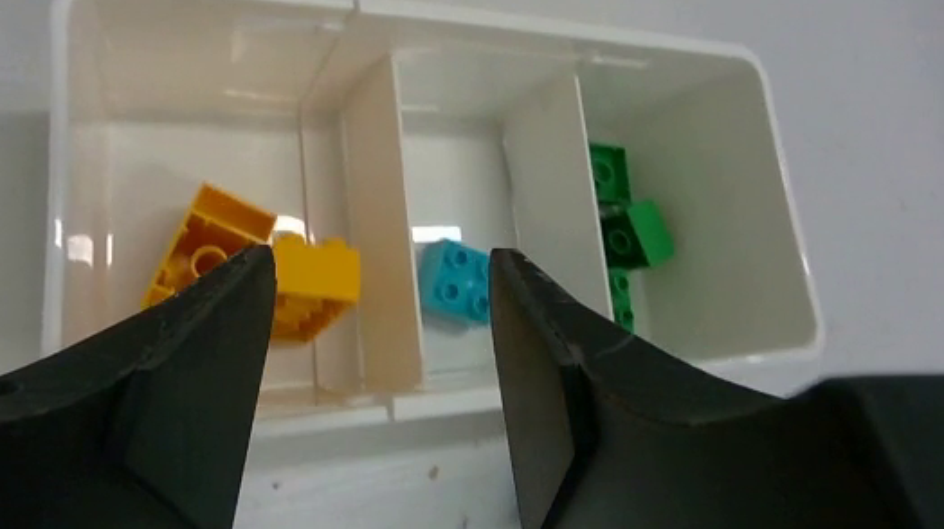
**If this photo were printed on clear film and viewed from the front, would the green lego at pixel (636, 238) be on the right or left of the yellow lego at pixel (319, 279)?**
Right

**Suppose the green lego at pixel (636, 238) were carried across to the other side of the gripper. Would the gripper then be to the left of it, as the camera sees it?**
No

